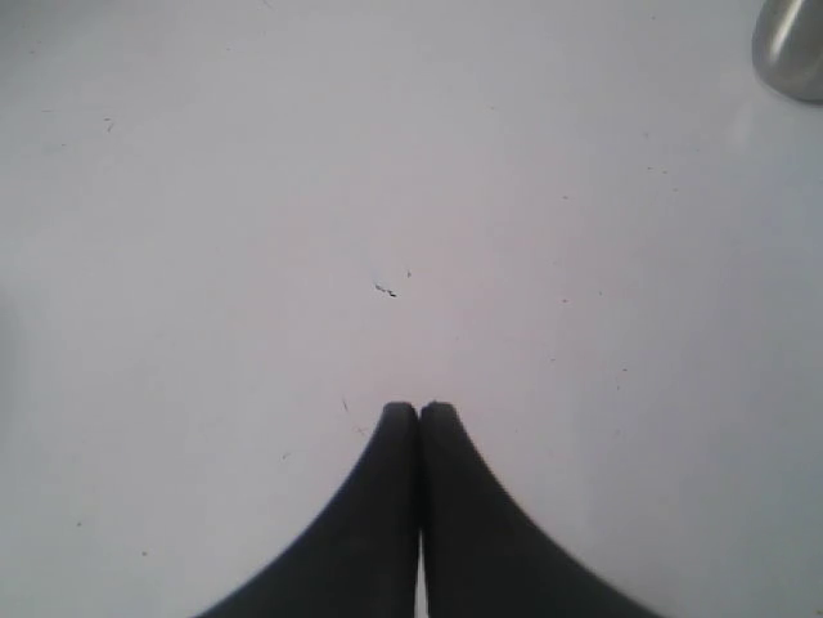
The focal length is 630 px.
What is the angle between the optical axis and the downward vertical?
Approximately 35°.

